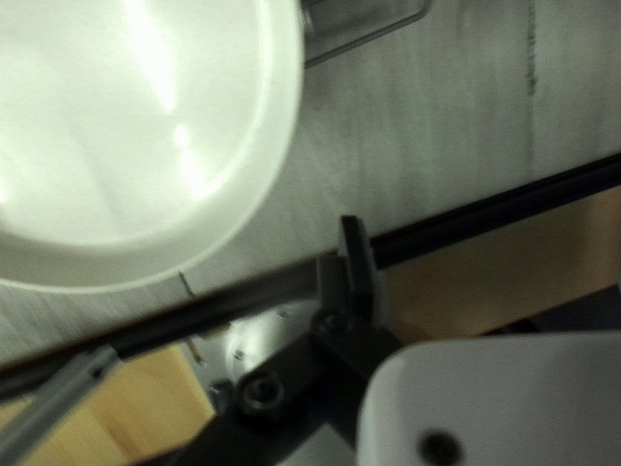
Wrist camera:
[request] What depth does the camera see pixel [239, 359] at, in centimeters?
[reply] 41.3 centimeters
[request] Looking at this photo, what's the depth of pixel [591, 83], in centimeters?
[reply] 37.4 centimeters
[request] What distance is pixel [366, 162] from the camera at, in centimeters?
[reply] 35.9 centimeters
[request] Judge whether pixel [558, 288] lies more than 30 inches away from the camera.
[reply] no
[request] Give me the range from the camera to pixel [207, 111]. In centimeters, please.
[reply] 21.7 centimeters
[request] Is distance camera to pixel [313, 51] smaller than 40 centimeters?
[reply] yes
